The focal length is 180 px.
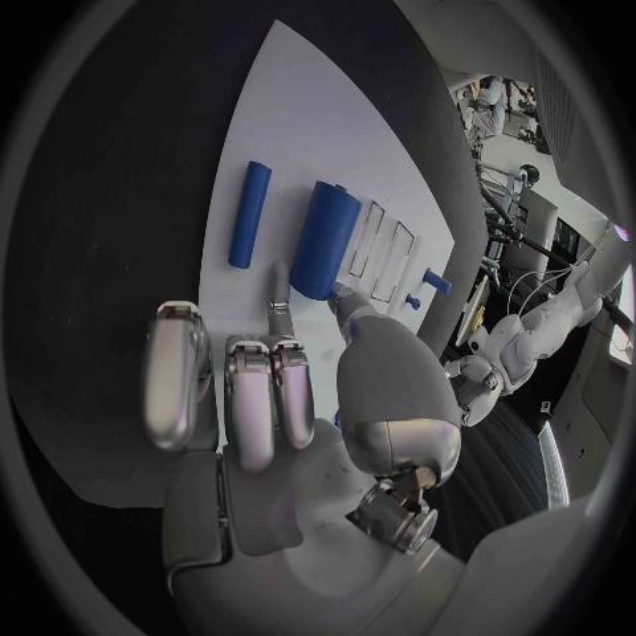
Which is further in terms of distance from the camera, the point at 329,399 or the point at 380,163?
the point at 329,399

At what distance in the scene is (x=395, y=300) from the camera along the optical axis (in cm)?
22.8

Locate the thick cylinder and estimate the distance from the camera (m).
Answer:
[322,237], 0.107 m

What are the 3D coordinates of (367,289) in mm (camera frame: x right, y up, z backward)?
(52, 22, -167)

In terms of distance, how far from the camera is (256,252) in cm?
11.6

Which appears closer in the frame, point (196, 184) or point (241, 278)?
point (196, 184)

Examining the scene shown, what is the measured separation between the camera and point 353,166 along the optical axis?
0.402ft

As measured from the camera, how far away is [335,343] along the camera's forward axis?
20.4 cm

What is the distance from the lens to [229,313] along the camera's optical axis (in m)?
0.124

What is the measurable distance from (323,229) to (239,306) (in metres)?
0.075

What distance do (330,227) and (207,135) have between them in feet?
0.293

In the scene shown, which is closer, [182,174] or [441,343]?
[182,174]

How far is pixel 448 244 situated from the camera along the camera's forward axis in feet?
0.870

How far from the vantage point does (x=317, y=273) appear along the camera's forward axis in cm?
11.5

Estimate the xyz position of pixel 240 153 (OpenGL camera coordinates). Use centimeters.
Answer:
(-4.4, 7.9, -8.4)

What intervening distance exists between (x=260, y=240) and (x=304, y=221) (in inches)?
1.36

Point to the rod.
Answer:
[249,213]

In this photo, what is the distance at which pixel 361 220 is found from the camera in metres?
0.139

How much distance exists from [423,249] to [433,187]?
2.89 inches
